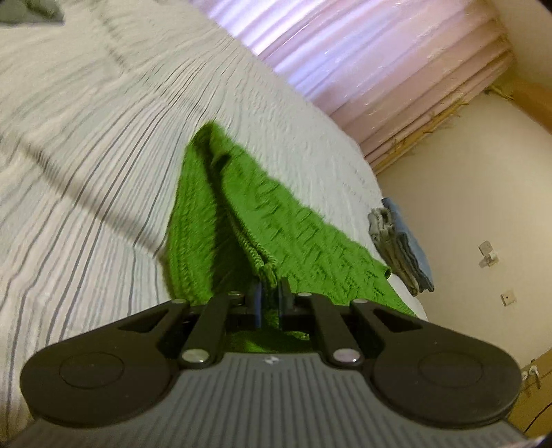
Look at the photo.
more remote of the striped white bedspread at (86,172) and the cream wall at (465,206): cream wall
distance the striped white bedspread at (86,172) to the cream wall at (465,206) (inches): 84.3
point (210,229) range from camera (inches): 8.4
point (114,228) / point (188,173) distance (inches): 4.1
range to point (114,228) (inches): 6.4
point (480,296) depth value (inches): 46.1
